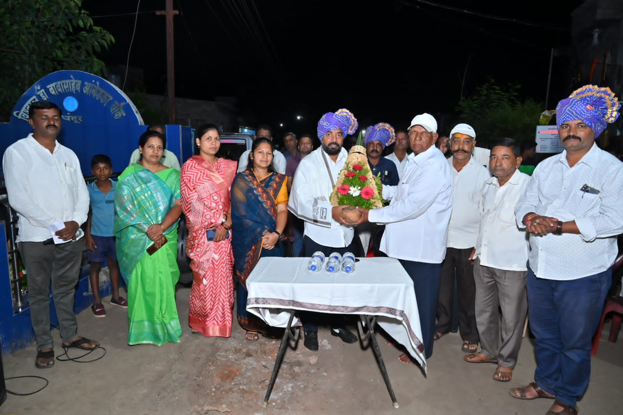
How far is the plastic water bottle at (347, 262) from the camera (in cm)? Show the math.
Opposite edges: (349, 252), (348, 273)
Real size: about 15.4 cm
Apparent size = sqrt((349 - 348)^2 + (273 - 252)^2) = 21 px
Focal length: about 430 px
Depth = focal length * real size / apparent size = 430 * 15.4 / 21 = 315.3 cm
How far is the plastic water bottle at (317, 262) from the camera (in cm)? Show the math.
Opposite edges: (320, 251), (313, 271)
Real size: about 15.8 cm
Apparent size = sqrt((320 - 313)^2 + (271 - 251)^2) = 21 px
Depth = focal length * real size / apparent size = 430 * 15.8 / 21 = 323.5 cm
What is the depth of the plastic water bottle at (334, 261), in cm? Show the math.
Opposite edges: (334, 252), (333, 272)
Real size: about 14.6 cm
Apparent size = sqrt((334 - 333)^2 + (272 - 252)^2) = 20 px
Depth = focal length * real size / apparent size = 430 * 14.6 / 20 = 313.9 cm
